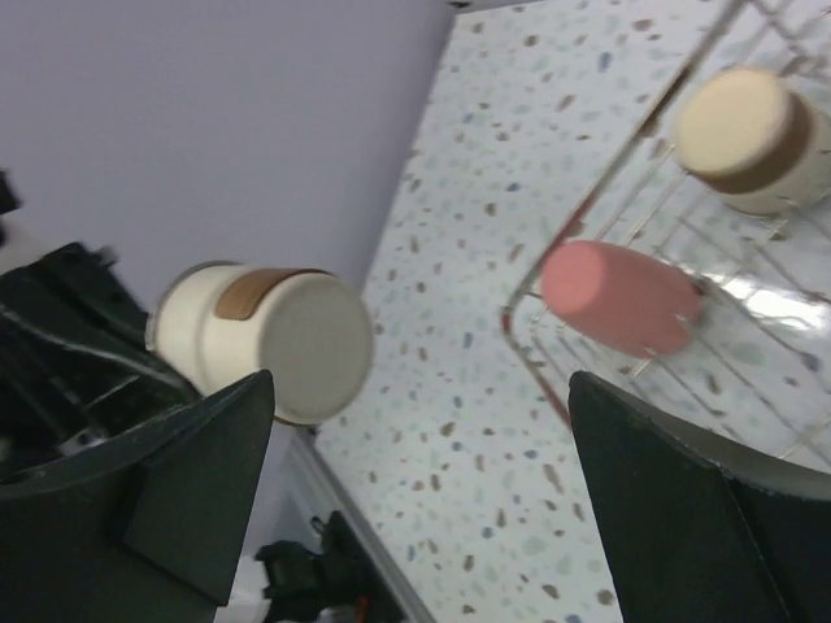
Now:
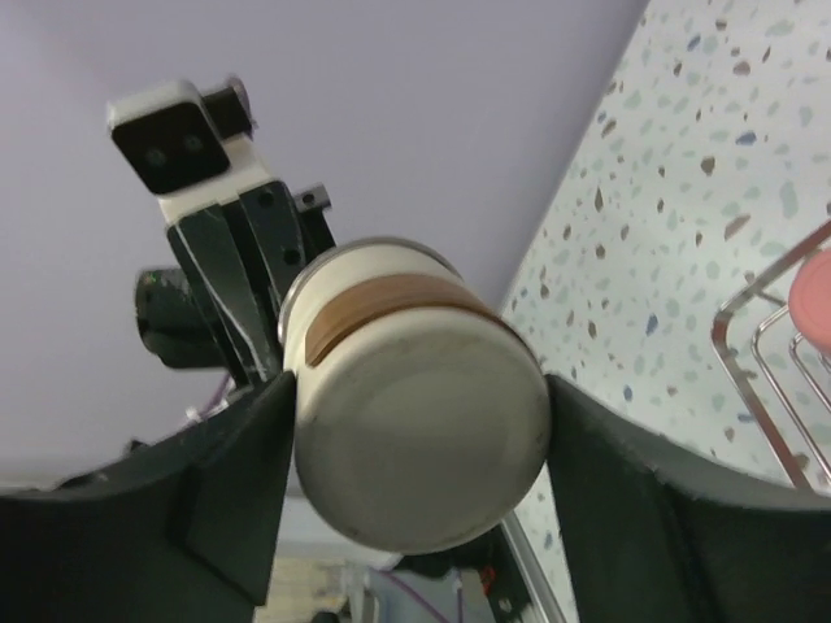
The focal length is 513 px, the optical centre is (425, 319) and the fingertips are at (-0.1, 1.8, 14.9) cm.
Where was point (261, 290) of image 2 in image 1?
[103, 325]
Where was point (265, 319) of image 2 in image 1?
[124, 341]
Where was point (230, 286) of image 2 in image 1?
[69, 328]
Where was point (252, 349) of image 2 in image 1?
[127, 362]
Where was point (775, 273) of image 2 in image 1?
[535, 275]
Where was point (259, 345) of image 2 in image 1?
[133, 356]
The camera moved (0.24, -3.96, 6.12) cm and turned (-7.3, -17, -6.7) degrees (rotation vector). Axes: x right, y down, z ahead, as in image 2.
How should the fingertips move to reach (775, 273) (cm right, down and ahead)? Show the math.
In image 1: (535, 275)
Lens distortion: too large to triangulate
Depth ~ 29.3 cm
Right of the camera ~ 20.3 cm
Down from the camera ~ -2.7 cm
From the fingertips = (right, down, depth) - fingertips = (20.3, -2.7, 29.3) - (-0.1, 1.8, 14.9) = (20.4, -4.5, 14.4) cm
Between the fingers? no
